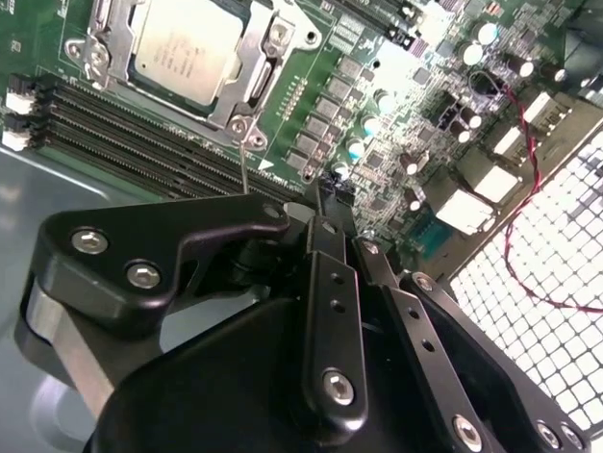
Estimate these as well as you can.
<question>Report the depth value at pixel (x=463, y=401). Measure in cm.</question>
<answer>7.3 cm</answer>
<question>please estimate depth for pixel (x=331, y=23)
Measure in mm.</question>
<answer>166 mm</answer>
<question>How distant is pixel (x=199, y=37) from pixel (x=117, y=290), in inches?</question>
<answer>5.3 in</answer>
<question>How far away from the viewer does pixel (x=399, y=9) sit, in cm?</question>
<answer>15.8 cm</answer>
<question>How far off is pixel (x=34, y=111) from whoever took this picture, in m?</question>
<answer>0.175 m</answer>
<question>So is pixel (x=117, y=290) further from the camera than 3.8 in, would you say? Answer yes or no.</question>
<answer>no</answer>
